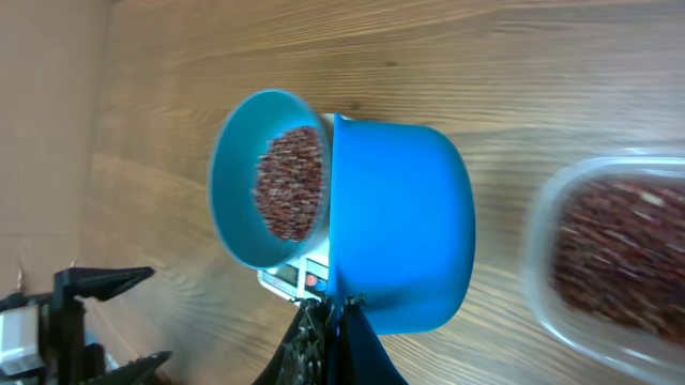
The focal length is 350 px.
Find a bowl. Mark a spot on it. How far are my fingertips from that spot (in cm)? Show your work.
Where the fingertips would meet: pixel (339, 318), depth: about 9.5 cm
Bowl: pixel (272, 112), depth: about 35.7 cm
Forward = object depth - fingertip depth = 35.7 - 9.5 = 26.2 cm
Right of the fingertips: about -6.9 cm
Down from the fingertips: about -11.5 cm
Straight-line distance = sqrt(forward^2 + right^2 + down^2) = sqrt(26.2^2 + (-6.9)^2 + (-11.5)^2) = 29.4 cm
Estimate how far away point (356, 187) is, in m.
0.106
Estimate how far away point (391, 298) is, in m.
0.104
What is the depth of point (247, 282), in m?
0.483
